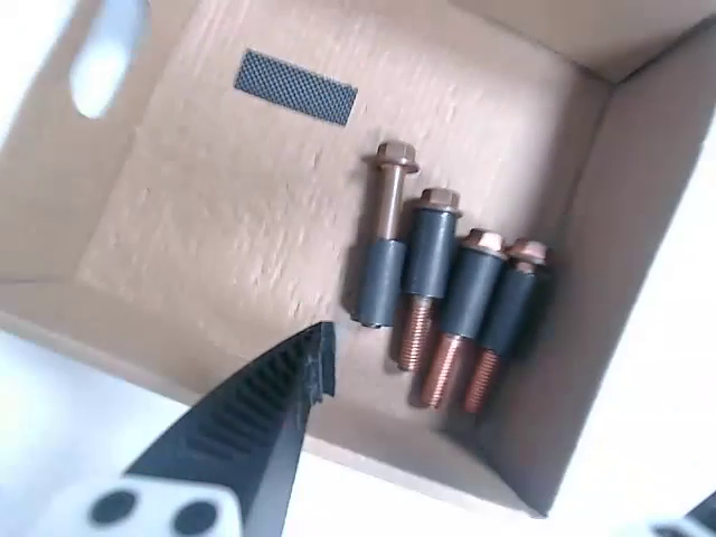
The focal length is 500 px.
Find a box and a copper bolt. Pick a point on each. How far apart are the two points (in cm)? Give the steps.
Box: at (185, 226), depth ≈ 20.6 cm
Copper bolt: at (449, 351), depth ≈ 20.1 cm
Offset across the image ≈ 11.8 cm
Depth offset = 20.6 - 20.1 = 0.5 cm
Distance = √(offset across the image² + depth offset²) = √(11.8² + 0.5²) = 11.8 cm
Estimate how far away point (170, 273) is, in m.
0.204
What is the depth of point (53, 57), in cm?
15.3
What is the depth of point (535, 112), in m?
0.219
